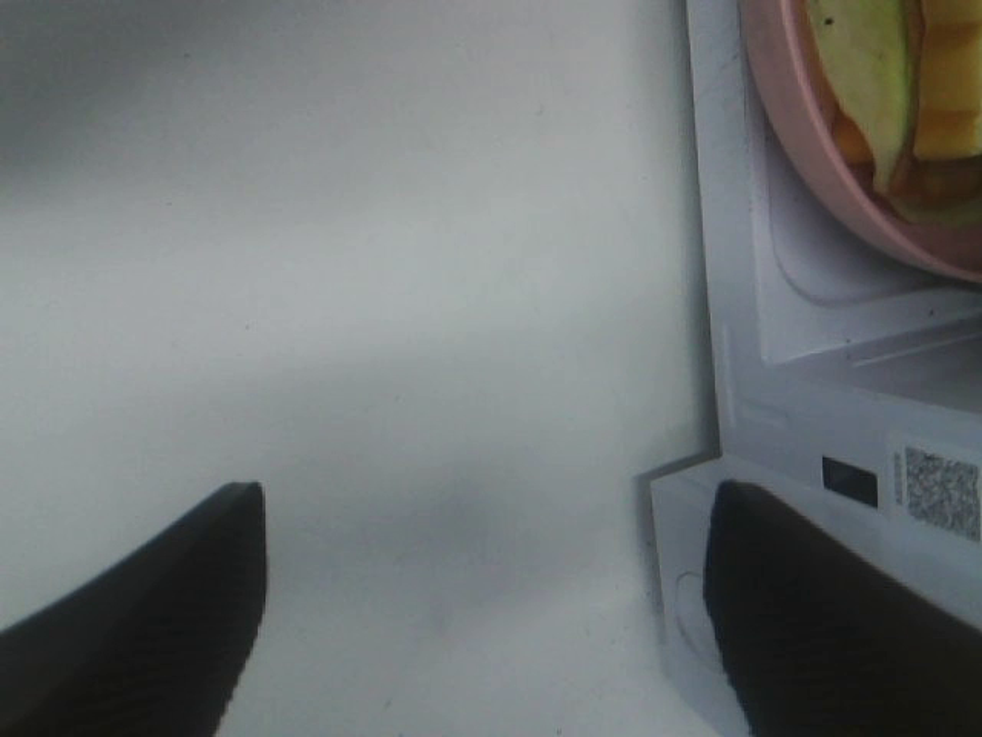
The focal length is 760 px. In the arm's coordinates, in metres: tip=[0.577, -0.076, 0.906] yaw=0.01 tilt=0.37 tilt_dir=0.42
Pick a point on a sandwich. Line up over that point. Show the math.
Sandwich: at (907, 91)
Where the gripper would land: (325, 328)
Offset right in the picture ≈ 0.176 m
Offset up in the picture ≈ 0.081 m
Picture right, in the arm's axes = (cos(yaw), sin(yaw)) = (cos(0.01), sin(0.01)) = (1.000, 0.010)
Picture up, in the arm's axes = (-sin(yaw), cos(yaw)) = (-0.010, 1.000)
Move = offset right · picture right + offset up · picture up = 0.176 · (1.000, 0.010) + 0.081 · (-0.010, 1.000) = (0.175, 0.083) m
New position = tip + move = (0.577, -0.076) + (0.175, 0.083) = (0.752, 0.007) m
Distance to move = √(0.175² + 0.083²) = 0.194 m
Lined up before the move (within 0.02 m)? 0.194 ≥ 0.02, so no
